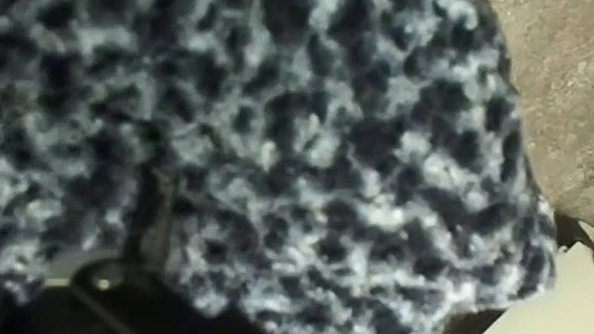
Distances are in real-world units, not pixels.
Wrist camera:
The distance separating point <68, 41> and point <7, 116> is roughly 0.021 m.
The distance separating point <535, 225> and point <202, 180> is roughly 0.072 m.
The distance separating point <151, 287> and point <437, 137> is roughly 0.066 m.
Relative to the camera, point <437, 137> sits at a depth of 0.152 m.
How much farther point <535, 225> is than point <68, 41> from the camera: 0.045 m.
